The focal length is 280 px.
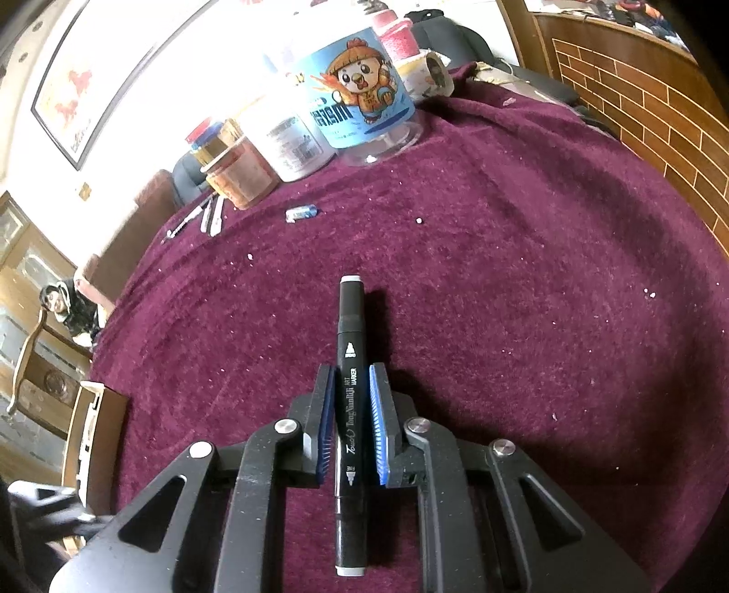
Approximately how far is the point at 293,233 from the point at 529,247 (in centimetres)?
19.0

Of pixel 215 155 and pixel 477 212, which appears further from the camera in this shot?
pixel 215 155

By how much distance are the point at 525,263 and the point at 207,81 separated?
179.5 cm

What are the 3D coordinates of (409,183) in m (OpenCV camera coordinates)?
(0.047, -0.091, 0.204)

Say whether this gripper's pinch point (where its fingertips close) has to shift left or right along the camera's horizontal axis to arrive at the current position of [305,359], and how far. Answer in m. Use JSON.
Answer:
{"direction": "left", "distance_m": 0.027}

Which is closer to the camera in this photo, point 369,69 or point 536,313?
point 536,313

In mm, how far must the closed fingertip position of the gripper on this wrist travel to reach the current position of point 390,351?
23

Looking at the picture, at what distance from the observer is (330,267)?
0.636 feet

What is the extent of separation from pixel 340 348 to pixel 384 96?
214 mm

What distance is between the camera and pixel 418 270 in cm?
15.6

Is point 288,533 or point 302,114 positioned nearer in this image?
point 288,533

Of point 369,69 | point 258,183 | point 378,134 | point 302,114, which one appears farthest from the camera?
point 258,183

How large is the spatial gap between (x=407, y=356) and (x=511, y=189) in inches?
4.90

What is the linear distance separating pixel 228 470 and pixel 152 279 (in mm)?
482

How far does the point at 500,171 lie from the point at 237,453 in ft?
0.687

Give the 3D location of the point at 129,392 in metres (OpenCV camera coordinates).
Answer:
(-0.274, 0.116, 0.255)

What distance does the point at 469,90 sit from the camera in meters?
0.245

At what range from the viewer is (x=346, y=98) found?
195 millimetres

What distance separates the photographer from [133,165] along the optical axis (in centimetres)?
140.3

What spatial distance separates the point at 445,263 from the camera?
0.149m

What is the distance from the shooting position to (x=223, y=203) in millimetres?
419

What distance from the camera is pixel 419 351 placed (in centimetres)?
12.9

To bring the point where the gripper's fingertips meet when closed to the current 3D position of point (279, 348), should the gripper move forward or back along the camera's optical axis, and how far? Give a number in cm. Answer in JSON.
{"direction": "forward", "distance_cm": 4.5}

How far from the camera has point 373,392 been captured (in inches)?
4.04

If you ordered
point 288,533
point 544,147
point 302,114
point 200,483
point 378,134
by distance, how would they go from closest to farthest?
point 200,483, point 288,533, point 544,147, point 378,134, point 302,114

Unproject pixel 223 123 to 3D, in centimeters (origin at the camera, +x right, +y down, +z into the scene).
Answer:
(-15.5, -21.5, 26.8)

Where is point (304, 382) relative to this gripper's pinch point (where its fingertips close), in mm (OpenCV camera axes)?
(-26, 9, 21)
